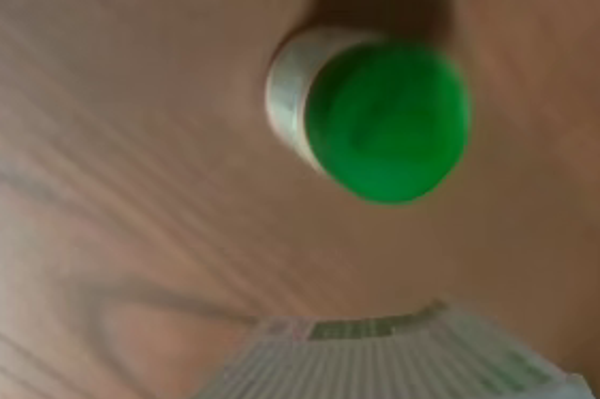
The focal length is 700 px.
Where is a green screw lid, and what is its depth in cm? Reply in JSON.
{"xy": [387, 107], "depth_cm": 27.5}
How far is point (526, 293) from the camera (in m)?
0.47
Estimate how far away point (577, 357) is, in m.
0.52
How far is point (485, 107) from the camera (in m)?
0.40
